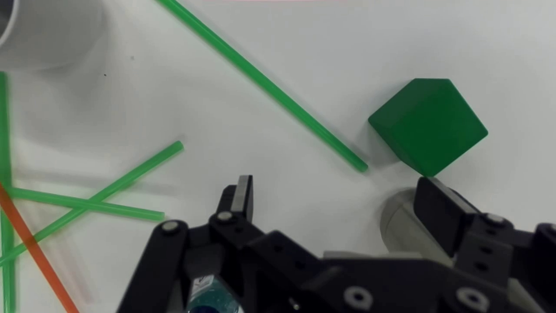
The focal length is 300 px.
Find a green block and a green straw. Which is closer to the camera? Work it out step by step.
Green block: pixel (427, 124), depth ≈ 20.0 cm
Green straw: pixel (319, 131), depth ≈ 25.0 cm
Depths: 20.0 < 25.0
Closer to the camera: green block
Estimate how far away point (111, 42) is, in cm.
23.6
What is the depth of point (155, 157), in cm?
25.8
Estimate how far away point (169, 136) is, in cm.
25.5
